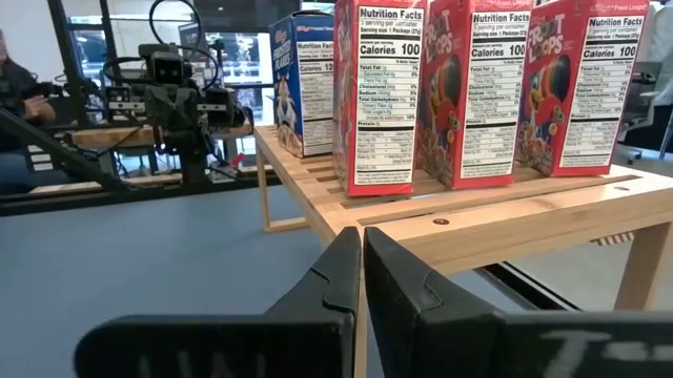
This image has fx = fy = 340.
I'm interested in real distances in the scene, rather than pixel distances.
* **est. distance the spot at pixel (320, 107) to the spot at pixel (125, 100):** 40 centimeters.
* **additional distance the spot at pixel (51, 270) beyond the spot at pixel (320, 107):** 19 centimeters.
* **viewer distance to the spot at pixel (592, 135):** 24 centimeters.
* **Euclidean the spot at pixel (51, 270)–the spot at pixel (554, 274):** 70 centimeters.
